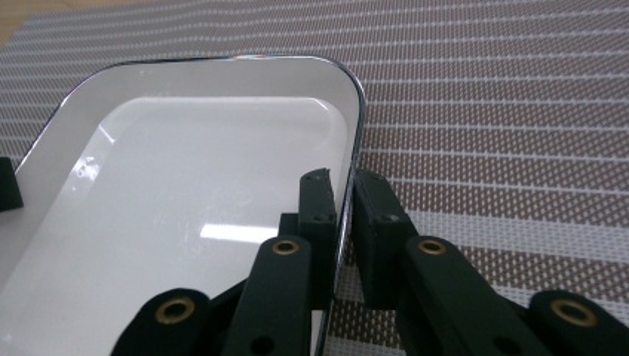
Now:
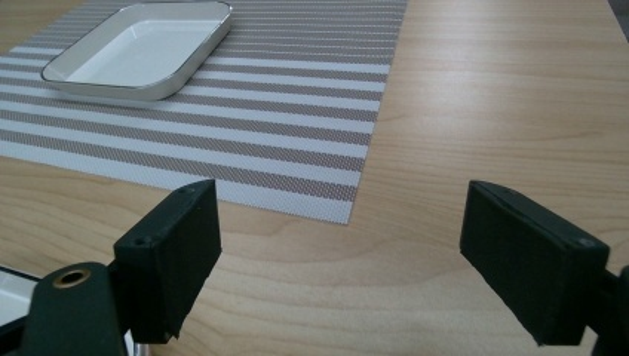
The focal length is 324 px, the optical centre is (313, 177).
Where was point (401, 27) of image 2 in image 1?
out of view
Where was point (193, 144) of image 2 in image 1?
out of view
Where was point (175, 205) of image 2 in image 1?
on the gripper
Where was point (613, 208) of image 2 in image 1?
out of view
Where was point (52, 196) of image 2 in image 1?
out of view
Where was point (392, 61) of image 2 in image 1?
out of view
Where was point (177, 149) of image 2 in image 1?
out of view
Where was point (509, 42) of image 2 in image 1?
out of view
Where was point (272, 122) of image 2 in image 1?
out of view
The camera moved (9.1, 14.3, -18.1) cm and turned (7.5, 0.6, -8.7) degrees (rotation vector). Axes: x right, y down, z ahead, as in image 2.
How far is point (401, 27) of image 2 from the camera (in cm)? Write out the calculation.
Same point in image 1: out of view, so can't triangulate
Depth by eye ≈ 29.3 cm
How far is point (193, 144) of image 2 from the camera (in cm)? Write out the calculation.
Same point in image 1: out of view, so can't triangulate
Depth by eye ≈ 23.4 cm
